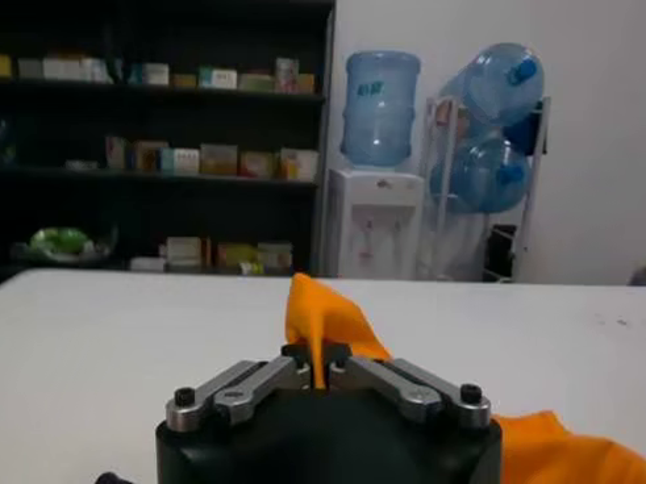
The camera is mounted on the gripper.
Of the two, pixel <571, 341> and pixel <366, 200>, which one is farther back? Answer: Pixel <366, 200>
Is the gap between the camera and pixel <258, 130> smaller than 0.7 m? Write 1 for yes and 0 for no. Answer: 0
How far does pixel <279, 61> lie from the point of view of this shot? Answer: 1.63 m
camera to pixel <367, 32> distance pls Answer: 1.78 m
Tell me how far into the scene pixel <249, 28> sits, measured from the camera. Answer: 1.70 m
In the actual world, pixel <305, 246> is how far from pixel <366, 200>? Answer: 0.46 m
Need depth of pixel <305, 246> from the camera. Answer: 1.91 m
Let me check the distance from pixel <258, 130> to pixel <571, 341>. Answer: 1.52 m
